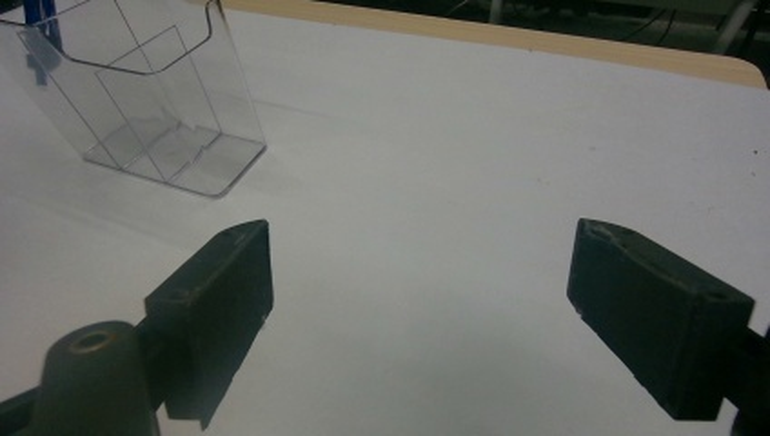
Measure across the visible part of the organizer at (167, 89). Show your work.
Actual size ≈ 13.0 cm
Edge pixels: (33, 98), (249, 98)
Size in the image = 249 - 33 = 216 px
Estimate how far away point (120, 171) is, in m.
0.272
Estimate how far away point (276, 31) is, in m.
0.404
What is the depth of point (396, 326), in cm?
18.8
